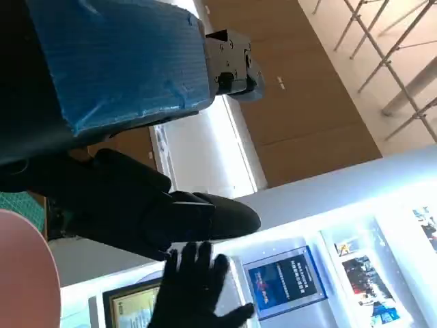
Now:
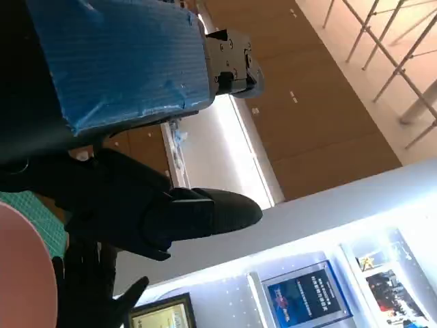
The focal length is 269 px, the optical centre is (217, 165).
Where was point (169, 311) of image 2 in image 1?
[149, 294]
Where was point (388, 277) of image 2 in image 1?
[363, 262]
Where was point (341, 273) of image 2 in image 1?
[319, 258]
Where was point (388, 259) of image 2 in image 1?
[364, 245]
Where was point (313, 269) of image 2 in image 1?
[292, 254]
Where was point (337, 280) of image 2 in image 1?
[315, 264]
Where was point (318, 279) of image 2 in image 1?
[297, 263]
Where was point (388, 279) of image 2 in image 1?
[363, 264]
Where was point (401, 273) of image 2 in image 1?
[375, 259]
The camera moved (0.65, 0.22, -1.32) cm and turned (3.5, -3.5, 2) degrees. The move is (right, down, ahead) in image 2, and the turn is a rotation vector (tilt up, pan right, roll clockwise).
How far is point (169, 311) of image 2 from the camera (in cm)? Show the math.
In image 1: (149, 294)
Lens distortion: small
Corrected for the turn = (149, 294) rotated by (-3.5, 3.5, -2) degrees = (169, 315)
Disparity in y = 315 - 311 = 4 px, too small to triangulate
Estimated depth ~ 100.7 cm
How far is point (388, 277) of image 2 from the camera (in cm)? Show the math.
In image 1: (363, 262)
Lens distortion: small
Corrected for the turn = (363, 262) rotated by (-3.5, 3.5, -2) degrees = (393, 279)
Disparity in x = 393 - 388 = 5 px, too small to triangulate
Estimated depth ~ 102.5 cm
